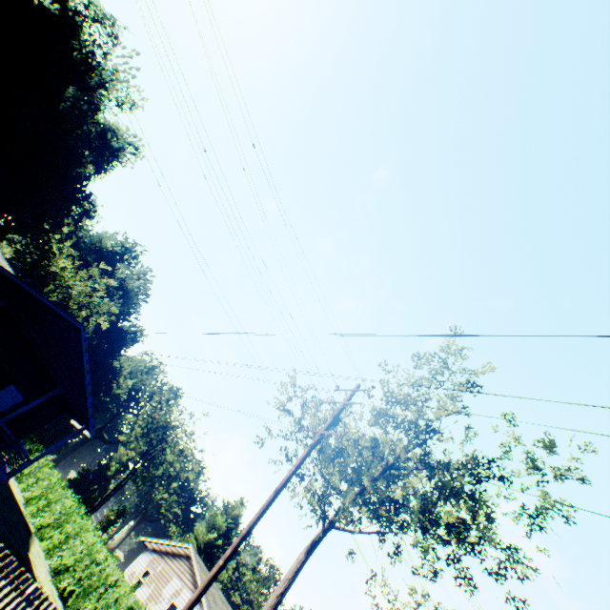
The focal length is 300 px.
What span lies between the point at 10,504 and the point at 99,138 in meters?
53.7

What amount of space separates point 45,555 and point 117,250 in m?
72.2

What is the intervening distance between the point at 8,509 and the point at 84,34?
62.4 m

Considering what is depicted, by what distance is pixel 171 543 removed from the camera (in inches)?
1127

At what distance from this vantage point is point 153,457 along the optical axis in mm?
56281

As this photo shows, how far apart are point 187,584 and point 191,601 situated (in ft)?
81.2

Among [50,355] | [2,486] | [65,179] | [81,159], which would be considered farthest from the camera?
[65,179]

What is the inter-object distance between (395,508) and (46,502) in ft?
82.1

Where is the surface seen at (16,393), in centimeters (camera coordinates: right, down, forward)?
(-1731, 529, 1831)

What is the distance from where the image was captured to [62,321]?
16.1 meters

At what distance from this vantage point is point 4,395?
17906mm

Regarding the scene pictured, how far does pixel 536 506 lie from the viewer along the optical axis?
54.3ft

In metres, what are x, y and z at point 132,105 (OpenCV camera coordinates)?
(-29.75, -34.53, 52.75)

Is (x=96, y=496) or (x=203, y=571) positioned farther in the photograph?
(x=96, y=496)

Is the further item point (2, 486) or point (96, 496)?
point (96, 496)

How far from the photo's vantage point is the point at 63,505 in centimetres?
2267

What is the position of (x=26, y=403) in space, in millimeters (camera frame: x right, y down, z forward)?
(-16967, 6004, 18562)

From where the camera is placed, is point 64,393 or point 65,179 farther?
point 65,179

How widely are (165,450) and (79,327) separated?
49.5 m

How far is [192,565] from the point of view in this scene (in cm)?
2652

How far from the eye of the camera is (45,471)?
1013 inches

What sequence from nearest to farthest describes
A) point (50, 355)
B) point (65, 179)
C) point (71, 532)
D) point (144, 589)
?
point (50, 355) < point (71, 532) < point (144, 589) < point (65, 179)

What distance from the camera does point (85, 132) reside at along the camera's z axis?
41.6 metres
